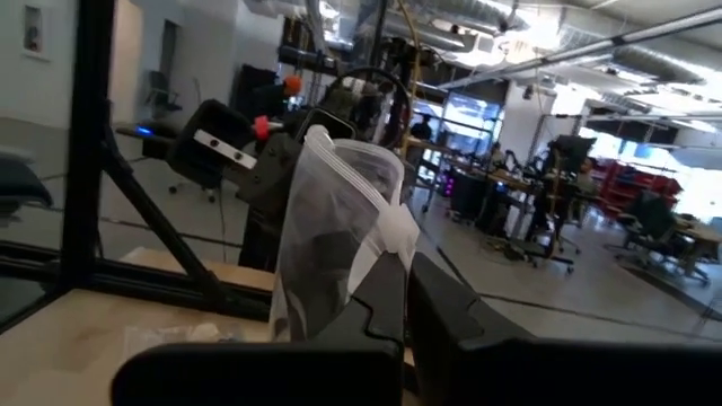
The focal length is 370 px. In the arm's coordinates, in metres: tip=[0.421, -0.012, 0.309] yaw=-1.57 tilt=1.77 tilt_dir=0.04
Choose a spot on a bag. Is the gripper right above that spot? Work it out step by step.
Bag: pixel (333, 241)
Spot straight below the gripper: below the picture
Offset right in the picture ≈ -0.021 m
Offset up in the picture ≈ 0.032 m
Picture right, in the arm's axes = (cos(yaw), sin(yaw)) = (cos(-1.57), sin(-1.57)) = (0.001, -1.000)
Picture up, in the arm's axes = (-sin(yaw), cos(yaw)) = (1.000, 0.001)
Move = offset right × picture right + offset up × picture up = -0.021 × (0.001, -1.000) + 0.032 × (1.000, 0.001) = (0.032, 0.021) m
Target = tip + move = (0.421, -0.012) + (0.032, 0.021) = (0.453, 0.009) m
Distance to move = √(0.032² + 0.021²) = 0.038 m
Lined up (within 0.02 m)? 0.038 ≥ 0.02, so no
